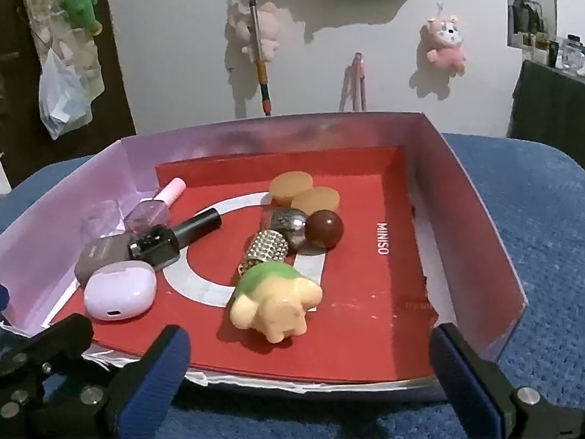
Suppose the image is rotated 180 degrees. Which of the green-capped toy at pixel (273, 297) or the brown ball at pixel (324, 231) would end up nearer the top edge?
a. the green-capped toy
b. the brown ball
a.
Counting pixel rows from the top of the image, which of the brown ball or the green-capped toy has the lower row index?
a. the brown ball
b. the green-capped toy
a.
